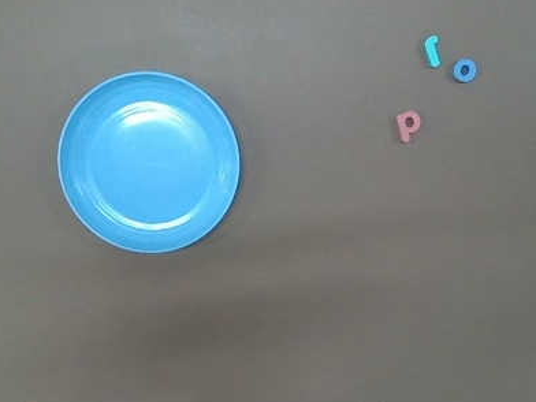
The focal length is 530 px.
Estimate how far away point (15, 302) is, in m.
0.629
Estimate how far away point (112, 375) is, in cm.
64.9
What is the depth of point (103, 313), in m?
0.634
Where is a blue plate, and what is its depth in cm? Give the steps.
Pixel: (148, 160)
Edges: (149, 71), (149, 253)
Size in the image = 253 - 71 = 182 px
Physical size: about 20.0 cm
Distance from the camera = focal length * physical size / size in the image = 530 * 20.0 / 182 = 58.2 cm
